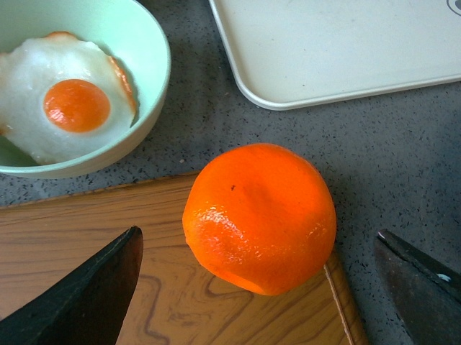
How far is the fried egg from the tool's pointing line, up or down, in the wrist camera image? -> 0.9in up
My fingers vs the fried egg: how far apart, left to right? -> 4.2in to the left
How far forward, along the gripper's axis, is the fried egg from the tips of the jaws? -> 3.7in
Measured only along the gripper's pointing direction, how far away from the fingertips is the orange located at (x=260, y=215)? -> 0.6in
